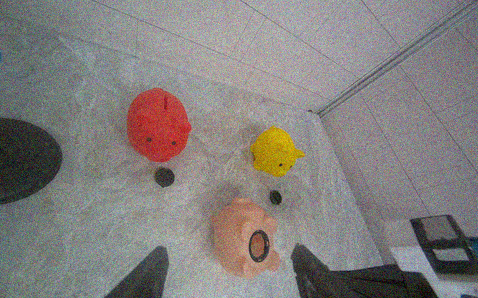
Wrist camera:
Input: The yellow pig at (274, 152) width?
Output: Around 11.5cm, I'd say.
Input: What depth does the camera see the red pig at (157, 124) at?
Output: It's about 25.8cm away.
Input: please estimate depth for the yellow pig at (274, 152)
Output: About 39.2cm.
